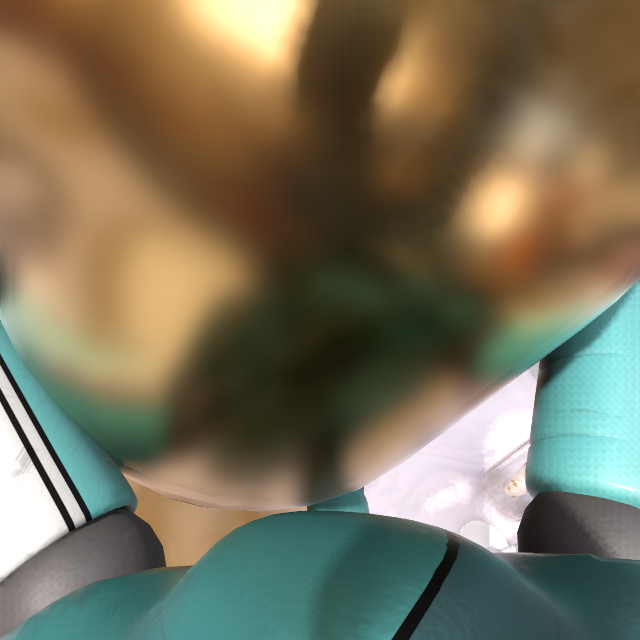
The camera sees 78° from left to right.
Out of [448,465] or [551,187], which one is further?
[448,465]

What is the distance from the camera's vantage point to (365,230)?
2.5 cm

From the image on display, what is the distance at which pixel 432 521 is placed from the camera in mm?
384

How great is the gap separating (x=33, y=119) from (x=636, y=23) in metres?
0.037

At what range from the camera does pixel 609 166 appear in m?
0.026

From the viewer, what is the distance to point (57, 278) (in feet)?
0.118

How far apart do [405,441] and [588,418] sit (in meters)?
0.025

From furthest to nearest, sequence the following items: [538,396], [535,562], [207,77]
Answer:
[538,396], [535,562], [207,77]

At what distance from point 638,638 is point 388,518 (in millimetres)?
23

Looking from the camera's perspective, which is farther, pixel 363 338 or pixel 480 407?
pixel 480 407

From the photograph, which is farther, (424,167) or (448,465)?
(448,465)

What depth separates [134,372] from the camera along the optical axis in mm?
41

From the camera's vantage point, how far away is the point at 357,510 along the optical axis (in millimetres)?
117

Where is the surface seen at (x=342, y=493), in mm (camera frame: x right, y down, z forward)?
(4, 32, 71)

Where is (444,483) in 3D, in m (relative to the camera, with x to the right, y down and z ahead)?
(0.134, 0.176, 0.420)

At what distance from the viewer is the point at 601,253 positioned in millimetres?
31

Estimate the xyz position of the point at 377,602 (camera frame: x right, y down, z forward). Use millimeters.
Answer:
(4, 18, 24)

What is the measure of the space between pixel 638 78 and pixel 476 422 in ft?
1.753

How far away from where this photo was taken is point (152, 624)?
32mm

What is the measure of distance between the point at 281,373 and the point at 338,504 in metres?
0.096

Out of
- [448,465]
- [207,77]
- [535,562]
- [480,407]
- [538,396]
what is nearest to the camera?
[207,77]

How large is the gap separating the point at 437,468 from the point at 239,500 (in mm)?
417

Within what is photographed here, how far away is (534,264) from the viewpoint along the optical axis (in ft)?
0.097
